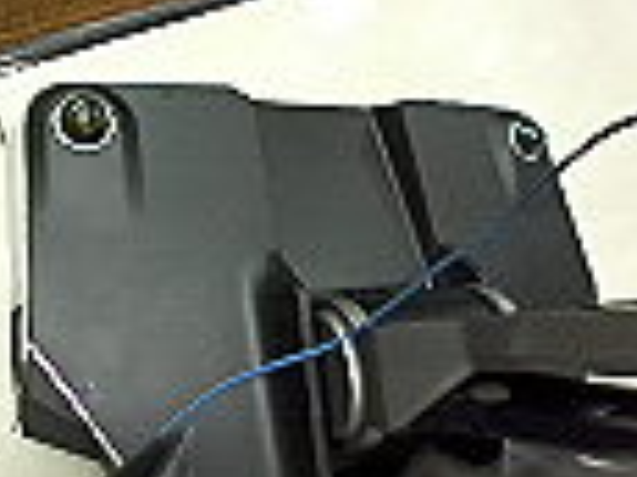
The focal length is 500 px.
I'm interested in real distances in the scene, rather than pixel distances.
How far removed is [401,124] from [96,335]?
415 mm

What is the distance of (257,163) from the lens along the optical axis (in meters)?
0.493

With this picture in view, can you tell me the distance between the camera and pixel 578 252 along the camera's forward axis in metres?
0.658

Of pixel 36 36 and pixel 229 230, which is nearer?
pixel 229 230

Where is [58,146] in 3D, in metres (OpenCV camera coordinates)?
(-0.230, -0.081, 0.423)

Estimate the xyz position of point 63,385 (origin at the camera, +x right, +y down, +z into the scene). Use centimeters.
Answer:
(-19.8, 11.4, 37.2)

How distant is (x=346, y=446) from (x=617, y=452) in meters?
0.177

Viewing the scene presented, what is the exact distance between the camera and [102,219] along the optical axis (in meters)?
0.423

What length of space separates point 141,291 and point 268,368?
12.8 cm

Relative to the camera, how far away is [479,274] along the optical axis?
575mm

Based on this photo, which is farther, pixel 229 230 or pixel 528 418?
pixel 229 230

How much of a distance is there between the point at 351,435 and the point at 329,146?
34.0 cm

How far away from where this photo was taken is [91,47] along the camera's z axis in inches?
29.73

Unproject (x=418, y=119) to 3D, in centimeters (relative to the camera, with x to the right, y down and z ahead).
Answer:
(11.8, -14.4, 62.4)

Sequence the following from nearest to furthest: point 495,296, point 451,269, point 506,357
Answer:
1. point 506,357
2. point 495,296
3. point 451,269

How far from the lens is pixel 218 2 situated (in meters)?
0.871

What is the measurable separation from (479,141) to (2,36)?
0.685 metres

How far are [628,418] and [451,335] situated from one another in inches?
3.95

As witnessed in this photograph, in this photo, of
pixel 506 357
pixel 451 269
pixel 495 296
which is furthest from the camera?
pixel 451 269

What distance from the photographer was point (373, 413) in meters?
0.362

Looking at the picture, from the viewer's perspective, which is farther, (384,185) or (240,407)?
(384,185)

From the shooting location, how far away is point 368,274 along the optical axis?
1.819 feet

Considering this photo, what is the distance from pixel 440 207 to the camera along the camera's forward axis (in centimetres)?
59.6
